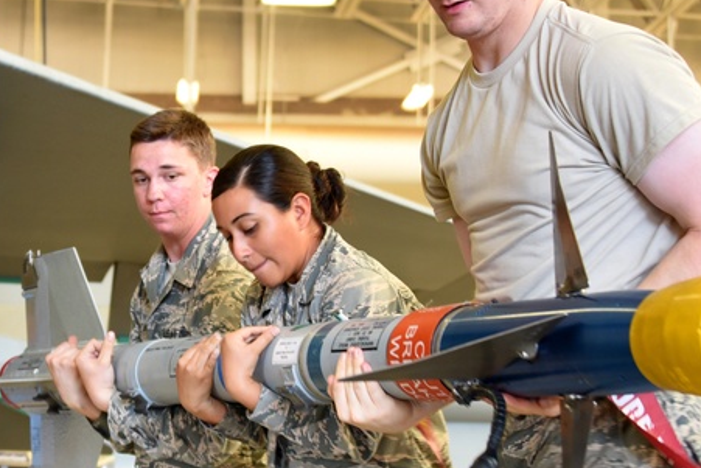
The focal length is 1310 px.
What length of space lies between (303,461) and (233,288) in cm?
66

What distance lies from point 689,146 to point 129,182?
3912mm

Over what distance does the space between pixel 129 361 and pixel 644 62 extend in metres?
1.52

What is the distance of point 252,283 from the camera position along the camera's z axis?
333cm

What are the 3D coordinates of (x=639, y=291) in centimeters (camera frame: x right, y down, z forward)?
(39, 8, 184)

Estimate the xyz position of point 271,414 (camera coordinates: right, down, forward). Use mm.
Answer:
(-161, 368, 2664)

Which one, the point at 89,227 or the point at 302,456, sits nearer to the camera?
the point at 302,456

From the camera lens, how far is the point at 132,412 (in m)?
3.08

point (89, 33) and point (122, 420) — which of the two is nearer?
point (122, 420)

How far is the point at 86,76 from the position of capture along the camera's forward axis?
1708cm

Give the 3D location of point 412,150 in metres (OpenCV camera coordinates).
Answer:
(0.67, -0.93, 14.76)

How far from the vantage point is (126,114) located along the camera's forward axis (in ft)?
16.2

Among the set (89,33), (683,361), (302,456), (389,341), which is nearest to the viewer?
(683,361)

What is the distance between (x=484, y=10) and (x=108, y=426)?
1.62 m

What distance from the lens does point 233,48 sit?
58.6 feet

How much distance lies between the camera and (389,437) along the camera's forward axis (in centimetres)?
271

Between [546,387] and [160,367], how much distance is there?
1278mm

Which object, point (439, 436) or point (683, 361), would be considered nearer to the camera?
point (683, 361)

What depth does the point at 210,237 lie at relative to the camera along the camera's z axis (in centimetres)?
337

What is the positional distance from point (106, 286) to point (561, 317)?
30.1 feet

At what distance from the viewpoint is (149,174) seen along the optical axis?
3.30m

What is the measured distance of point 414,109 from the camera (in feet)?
56.2

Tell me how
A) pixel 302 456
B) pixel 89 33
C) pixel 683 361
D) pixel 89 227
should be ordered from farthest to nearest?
pixel 89 33
pixel 89 227
pixel 302 456
pixel 683 361
